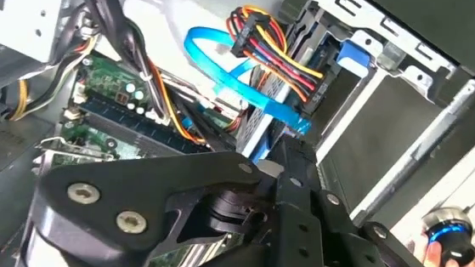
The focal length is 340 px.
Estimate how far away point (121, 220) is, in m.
0.07
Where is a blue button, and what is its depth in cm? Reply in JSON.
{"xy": [353, 55], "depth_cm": 17.0}
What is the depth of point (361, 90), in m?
0.19
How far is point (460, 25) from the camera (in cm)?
15.1
